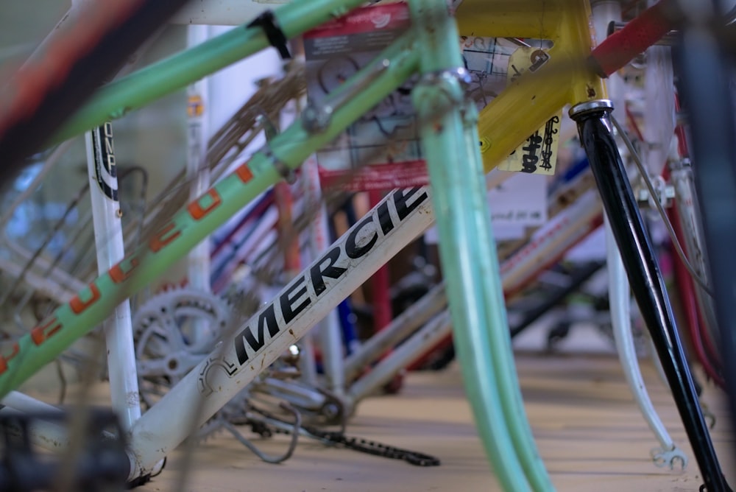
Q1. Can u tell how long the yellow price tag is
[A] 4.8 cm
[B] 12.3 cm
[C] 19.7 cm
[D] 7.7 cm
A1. [B] 12.3 cm

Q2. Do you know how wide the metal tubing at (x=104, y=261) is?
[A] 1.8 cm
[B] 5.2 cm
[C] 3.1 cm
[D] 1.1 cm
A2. [C] 3.1 cm

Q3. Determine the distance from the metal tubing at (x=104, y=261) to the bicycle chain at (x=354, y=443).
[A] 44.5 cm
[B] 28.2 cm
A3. [A] 44.5 cm

